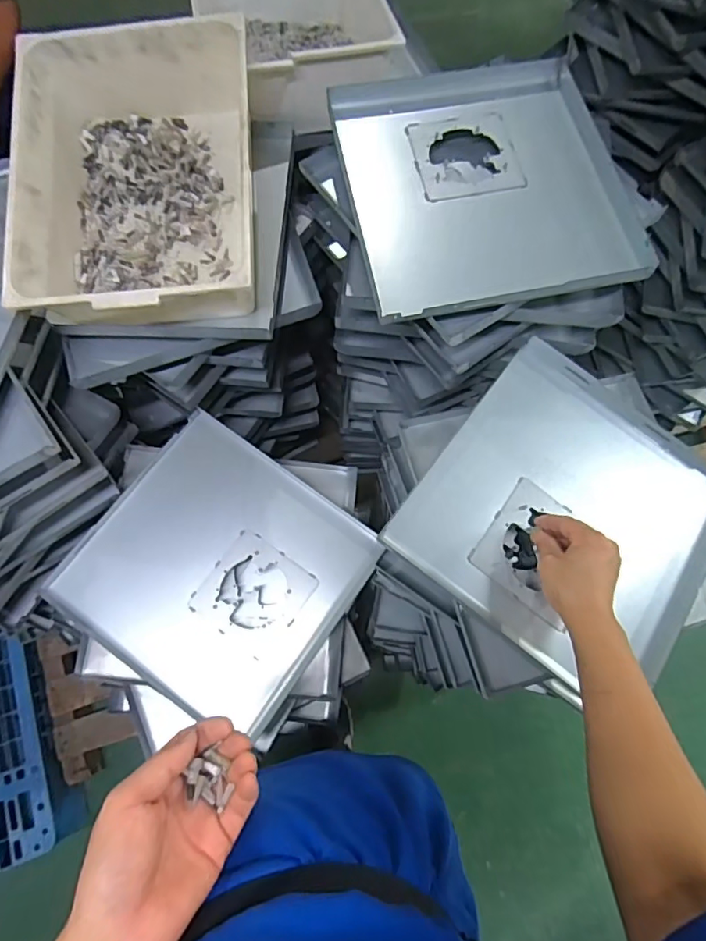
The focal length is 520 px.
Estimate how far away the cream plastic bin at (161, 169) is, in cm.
65.3
